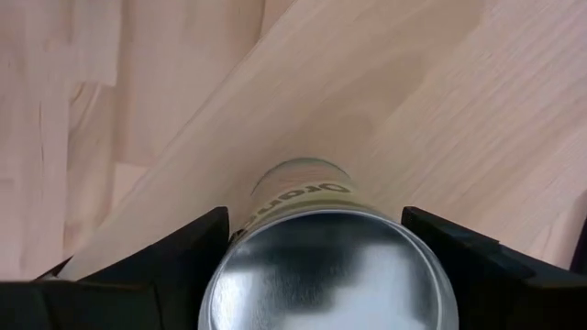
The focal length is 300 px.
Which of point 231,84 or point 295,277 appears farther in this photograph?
point 231,84

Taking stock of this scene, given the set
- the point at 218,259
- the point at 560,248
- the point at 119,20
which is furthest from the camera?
the point at 560,248

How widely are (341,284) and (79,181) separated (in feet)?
1.10

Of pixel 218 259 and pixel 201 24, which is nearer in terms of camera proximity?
pixel 218 259

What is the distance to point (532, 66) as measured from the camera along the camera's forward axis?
16.5cm

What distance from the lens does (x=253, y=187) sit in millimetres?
171

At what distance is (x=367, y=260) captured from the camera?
0.08 meters

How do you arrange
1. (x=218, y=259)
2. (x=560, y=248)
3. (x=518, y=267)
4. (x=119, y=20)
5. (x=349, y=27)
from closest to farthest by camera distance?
1. (x=518, y=267)
2. (x=218, y=259)
3. (x=349, y=27)
4. (x=119, y=20)
5. (x=560, y=248)

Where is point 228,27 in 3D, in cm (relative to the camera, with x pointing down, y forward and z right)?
(-13.8, 29.5, -6.2)

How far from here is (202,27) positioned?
0.29m

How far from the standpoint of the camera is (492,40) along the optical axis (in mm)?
162

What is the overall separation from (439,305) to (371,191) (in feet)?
0.31

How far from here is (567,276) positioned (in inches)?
2.36

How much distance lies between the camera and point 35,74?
0.30m

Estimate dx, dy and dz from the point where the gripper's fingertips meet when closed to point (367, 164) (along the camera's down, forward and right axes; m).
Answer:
(-0.020, 0.061, 0.033)

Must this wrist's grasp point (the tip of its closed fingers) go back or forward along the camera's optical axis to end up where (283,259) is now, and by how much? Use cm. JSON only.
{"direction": "back", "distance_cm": 2.9}

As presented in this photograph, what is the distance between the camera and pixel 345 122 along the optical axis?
0.17m

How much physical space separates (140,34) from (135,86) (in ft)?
0.17

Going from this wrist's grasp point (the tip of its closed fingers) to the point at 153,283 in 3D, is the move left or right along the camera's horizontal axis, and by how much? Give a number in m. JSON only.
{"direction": "left", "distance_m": 0.038}

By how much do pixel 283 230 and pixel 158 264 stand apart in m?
0.03

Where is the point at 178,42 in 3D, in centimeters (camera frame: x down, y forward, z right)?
(-12.5, 29.7, -11.3)

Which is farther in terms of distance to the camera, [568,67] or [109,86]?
[109,86]

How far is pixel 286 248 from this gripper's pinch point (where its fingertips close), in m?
0.03

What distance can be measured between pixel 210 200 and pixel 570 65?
0.22 m

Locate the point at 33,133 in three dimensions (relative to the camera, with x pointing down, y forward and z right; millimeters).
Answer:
(-35, 308, -269)

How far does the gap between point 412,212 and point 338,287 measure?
0.04m

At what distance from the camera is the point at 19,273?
331 millimetres
